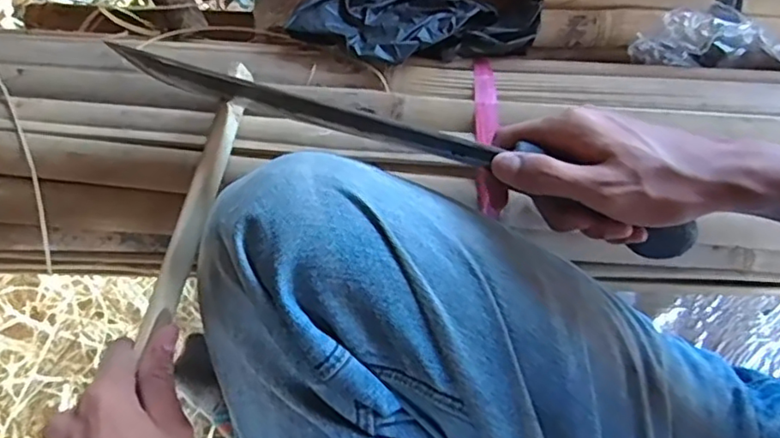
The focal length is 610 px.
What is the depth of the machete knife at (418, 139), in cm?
39.9
